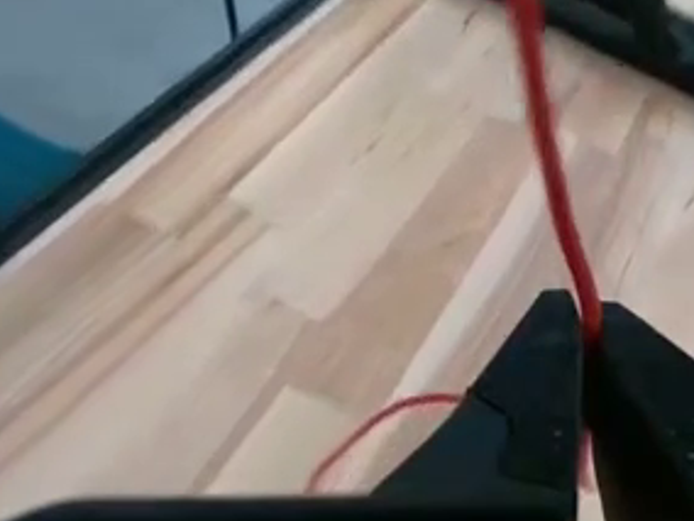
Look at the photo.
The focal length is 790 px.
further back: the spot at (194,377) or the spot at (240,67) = The spot at (240,67)
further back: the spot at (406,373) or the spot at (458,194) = The spot at (458,194)
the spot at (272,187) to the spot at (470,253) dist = 11 cm
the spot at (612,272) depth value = 44 cm
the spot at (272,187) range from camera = 45 cm
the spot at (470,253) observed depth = 43 cm
